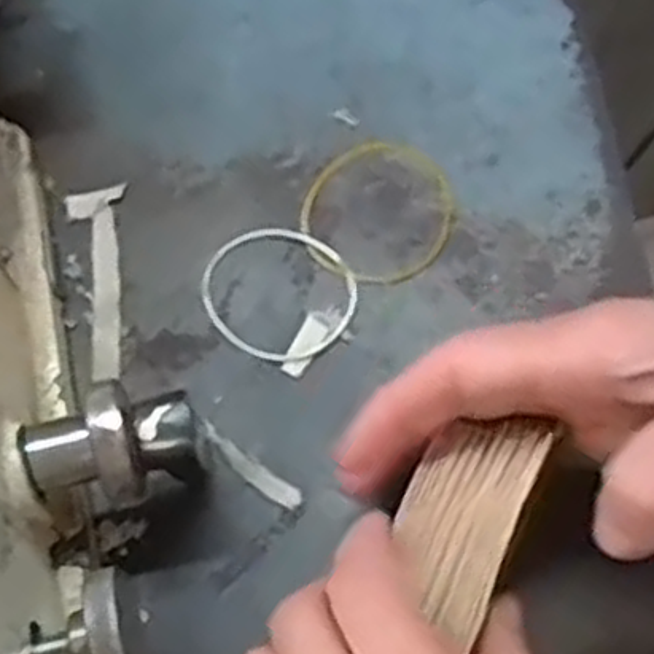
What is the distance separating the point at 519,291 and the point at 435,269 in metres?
0.030

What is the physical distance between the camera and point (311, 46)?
415 millimetres

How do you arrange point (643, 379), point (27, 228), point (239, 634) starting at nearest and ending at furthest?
point (643, 379) → point (239, 634) → point (27, 228)

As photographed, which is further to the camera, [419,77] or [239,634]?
[419,77]

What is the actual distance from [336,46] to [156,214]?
9.4cm

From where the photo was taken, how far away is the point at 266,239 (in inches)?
15.24

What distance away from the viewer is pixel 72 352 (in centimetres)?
37.3

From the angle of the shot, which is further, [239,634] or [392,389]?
[239,634]

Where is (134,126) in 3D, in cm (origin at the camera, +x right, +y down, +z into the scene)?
(-7.2, -7.5, 40.9)

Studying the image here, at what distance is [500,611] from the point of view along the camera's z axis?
0.990 feet

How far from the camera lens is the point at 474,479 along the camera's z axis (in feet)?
0.996

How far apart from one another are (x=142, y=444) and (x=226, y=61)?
0.171m

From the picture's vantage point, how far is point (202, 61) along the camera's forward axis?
41.2cm

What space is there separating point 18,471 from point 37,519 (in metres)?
0.017

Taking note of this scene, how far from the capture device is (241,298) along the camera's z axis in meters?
0.379

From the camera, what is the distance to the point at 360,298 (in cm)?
37.8

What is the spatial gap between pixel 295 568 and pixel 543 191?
0.525 ft

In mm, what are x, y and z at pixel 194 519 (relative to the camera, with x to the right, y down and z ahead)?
(-43, 62, 349)

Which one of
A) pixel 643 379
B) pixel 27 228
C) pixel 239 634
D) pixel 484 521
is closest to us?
pixel 643 379

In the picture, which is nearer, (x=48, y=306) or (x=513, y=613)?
(x=513, y=613)

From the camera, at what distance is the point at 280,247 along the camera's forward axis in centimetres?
38.6

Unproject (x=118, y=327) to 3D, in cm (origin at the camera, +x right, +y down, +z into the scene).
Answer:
(-7.2, 0.0, 37.6)

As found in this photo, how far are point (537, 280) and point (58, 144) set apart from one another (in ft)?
0.601
